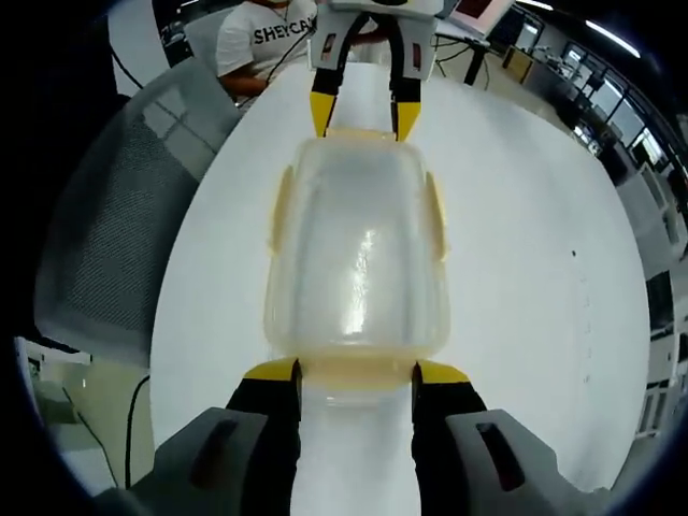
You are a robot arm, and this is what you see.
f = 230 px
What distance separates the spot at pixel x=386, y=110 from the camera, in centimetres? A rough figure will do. 32 centimetres
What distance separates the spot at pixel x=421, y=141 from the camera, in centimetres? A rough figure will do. 30 centimetres
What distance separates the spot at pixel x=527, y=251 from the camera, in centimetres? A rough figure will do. 24 centimetres
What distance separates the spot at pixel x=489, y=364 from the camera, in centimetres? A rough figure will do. 19 centimetres
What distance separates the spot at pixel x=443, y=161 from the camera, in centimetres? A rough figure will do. 28 centimetres
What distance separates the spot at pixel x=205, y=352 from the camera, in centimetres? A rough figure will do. 19 centimetres
